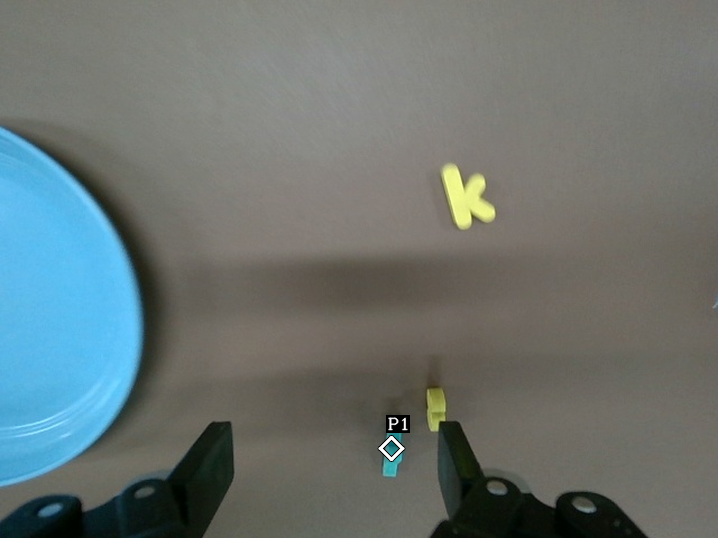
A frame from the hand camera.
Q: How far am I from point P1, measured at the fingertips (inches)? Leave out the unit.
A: 4.1
